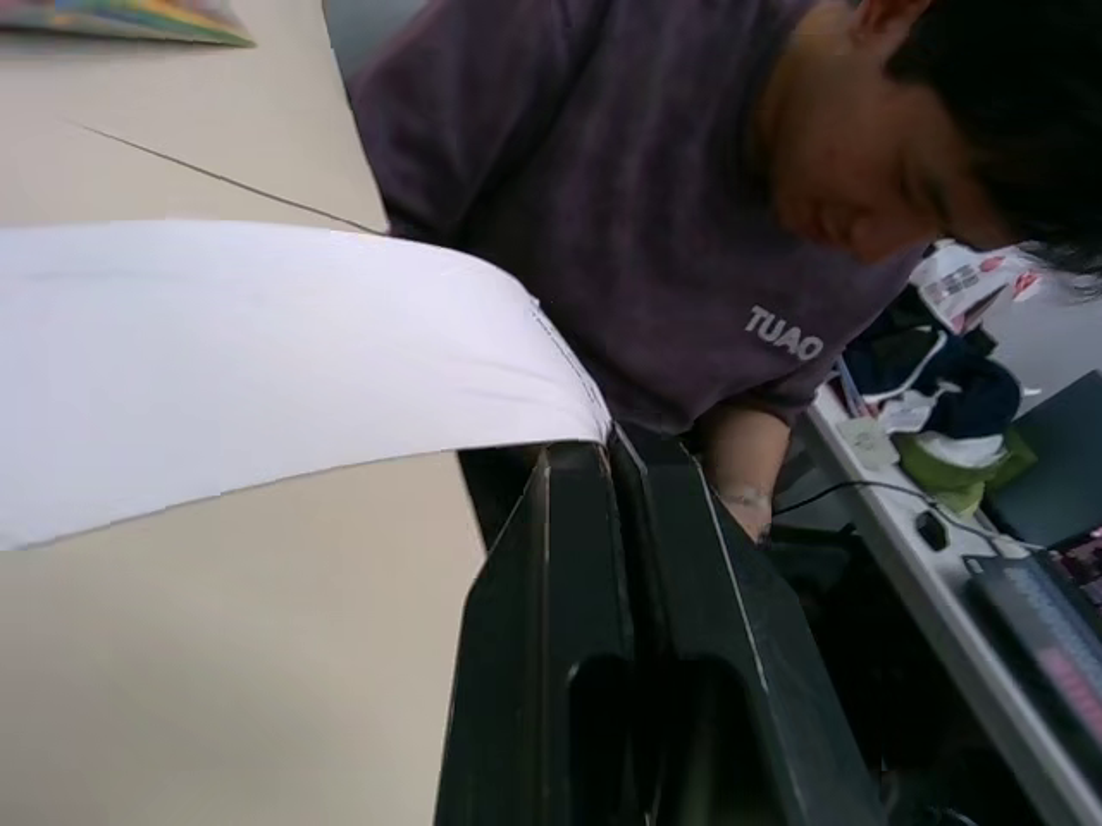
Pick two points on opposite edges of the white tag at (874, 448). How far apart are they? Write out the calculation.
Actual size ≈ 9.1 cm
Opposite edges: (853, 420), (888, 467)
Size in the image = sqrt((888 - 853)^2 + (467 - 420)^2) = 59 px
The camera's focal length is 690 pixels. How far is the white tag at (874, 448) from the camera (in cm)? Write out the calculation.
Distance = focal length * actual size / size in the image = 690 * 9.1 / 59 = 106.4 cm
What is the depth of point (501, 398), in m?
0.09
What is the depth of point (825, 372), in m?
0.69
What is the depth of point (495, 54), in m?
0.47
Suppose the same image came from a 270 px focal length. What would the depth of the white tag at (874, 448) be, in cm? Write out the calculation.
Distance = focal length * actual size / size in the image = 270 * 9.1 / 59 = 41.6 cm
